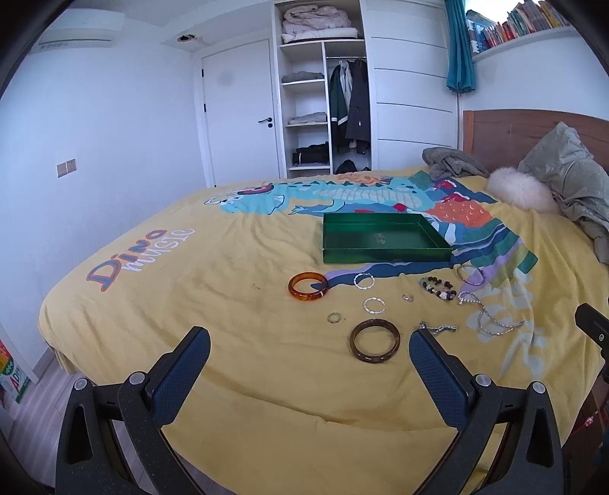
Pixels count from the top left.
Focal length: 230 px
- In this image, which is closer: the surface at (246, 388) or the surface at (232, 439)?
- the surface at (232, 439)
- Next, the distance between the surface at (246, 388) and the surface at (144, 203). I need it in inches.
- 80.7 inches
- Camera-wise, the surface at (151, 273) or the surface at (418, 399), which is closer?
- the surface at (418, 399)
- Tell me the distance from the viewpoint to the surface at (340, 180). I need it in inches.
- 46.8 inches
- How far is the surface at (418, 399) from the surface at (232, 439)? I need it in inches.
- 9.0 inches
